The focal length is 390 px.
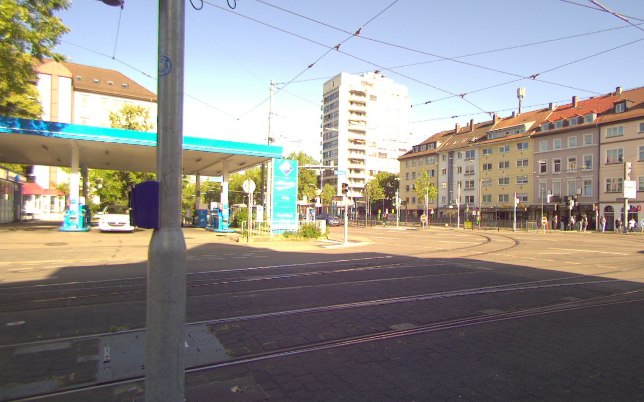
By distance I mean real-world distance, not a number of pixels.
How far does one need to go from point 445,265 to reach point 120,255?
33.8ft

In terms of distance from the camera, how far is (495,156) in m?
68.3

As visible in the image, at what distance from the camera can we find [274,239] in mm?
18236

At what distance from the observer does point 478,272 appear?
870 cm

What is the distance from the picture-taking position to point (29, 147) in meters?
24.5

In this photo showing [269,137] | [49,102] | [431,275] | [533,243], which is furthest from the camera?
[49,102]

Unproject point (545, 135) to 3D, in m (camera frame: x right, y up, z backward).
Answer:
(35.18, 9.88, -60.32)

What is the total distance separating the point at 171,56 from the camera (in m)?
1.81

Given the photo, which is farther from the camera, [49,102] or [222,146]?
[49,102]

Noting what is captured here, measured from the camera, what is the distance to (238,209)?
3565cm

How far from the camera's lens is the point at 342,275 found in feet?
26.7

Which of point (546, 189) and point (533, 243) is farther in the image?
point (546, 189)

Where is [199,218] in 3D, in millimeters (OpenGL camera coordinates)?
(-9840, -1370, -31899)

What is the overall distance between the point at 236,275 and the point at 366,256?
487cm

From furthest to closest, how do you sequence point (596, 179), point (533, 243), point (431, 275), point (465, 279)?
point (596, 179), point (533, 243), point (431, 275), point (465, 279)

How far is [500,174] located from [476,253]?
199 ft

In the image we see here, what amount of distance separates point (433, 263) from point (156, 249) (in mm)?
9686

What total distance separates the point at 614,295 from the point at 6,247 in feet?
56.6

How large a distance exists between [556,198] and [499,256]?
180 feet

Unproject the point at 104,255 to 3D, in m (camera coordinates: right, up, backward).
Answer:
(-7.02, -1.71, -12.90)

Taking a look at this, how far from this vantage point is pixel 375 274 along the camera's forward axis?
326 inches

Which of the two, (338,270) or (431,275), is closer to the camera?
(431,275)

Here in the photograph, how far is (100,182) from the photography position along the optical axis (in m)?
45.1
